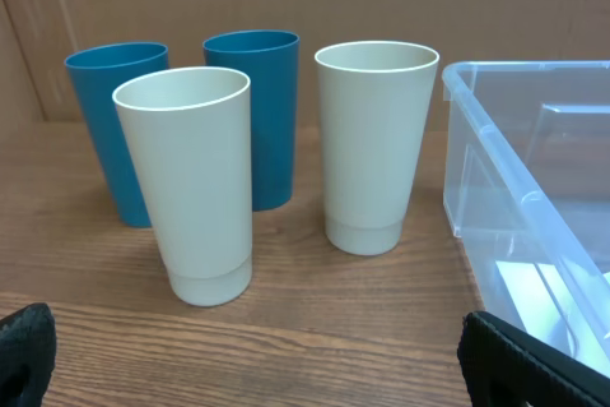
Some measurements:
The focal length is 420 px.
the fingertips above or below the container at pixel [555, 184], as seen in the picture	below
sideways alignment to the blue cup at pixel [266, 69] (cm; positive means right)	0.5
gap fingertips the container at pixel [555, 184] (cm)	42.6
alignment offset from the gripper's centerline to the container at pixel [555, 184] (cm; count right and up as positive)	29.1, -11.1
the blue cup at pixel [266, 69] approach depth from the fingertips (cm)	28.9
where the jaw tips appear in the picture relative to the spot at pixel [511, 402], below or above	above
